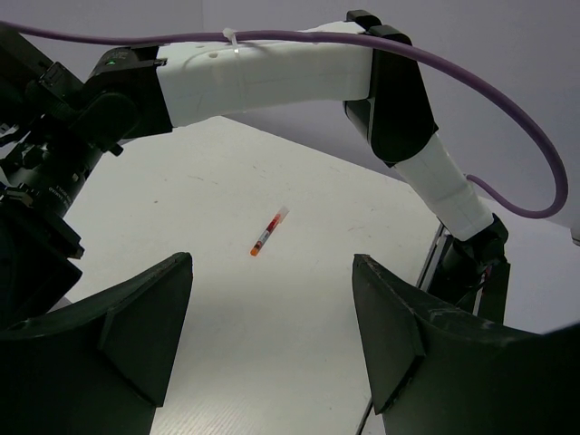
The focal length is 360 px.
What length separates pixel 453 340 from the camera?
6.1 cm

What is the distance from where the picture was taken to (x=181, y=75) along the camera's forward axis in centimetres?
27.7

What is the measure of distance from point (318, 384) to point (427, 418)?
39.7 cm

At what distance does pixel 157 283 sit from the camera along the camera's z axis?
0.110m

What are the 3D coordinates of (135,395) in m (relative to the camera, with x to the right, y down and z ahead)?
(-0.040, 0.047, 0.095)

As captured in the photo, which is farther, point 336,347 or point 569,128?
point 569,128

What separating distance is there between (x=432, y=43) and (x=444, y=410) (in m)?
0.777

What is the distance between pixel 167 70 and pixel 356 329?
15.94 inches

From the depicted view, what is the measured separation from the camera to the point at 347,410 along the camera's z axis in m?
0.418

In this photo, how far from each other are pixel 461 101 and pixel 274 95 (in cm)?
56.6

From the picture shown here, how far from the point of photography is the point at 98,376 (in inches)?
2.99

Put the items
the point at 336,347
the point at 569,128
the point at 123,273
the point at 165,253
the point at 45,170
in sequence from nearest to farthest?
the point at 45,170, the point at 336,347, the point at 123,273, the point at 165,253, the point at 569,128

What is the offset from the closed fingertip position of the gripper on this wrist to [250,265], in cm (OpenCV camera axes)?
(-4.7, 5.6, 42.6)

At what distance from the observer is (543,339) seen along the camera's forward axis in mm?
42

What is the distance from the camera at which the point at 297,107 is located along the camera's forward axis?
91.1 centimetres

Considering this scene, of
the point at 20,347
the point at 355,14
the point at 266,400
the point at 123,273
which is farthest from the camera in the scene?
the point at 123,273

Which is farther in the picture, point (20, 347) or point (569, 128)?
point (569, 128)

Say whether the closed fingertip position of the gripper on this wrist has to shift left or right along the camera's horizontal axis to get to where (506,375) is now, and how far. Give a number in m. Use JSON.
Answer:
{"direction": "right", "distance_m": 0.037}

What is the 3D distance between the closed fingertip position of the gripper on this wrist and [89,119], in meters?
0.211

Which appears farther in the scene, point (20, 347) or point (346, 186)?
point (346, 186)

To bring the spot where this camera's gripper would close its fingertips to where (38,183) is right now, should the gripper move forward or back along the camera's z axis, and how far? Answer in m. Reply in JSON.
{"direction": "forward", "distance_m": 0.119}

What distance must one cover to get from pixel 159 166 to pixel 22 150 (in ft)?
1.621

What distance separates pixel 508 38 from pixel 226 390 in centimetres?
73.3

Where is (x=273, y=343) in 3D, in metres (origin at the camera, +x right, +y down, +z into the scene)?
(-0.013, 0.164, 0.474)

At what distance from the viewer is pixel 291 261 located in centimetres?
59.2

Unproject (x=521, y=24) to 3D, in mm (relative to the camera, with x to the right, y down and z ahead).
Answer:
(411, -340, 607)

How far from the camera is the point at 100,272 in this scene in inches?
20.95
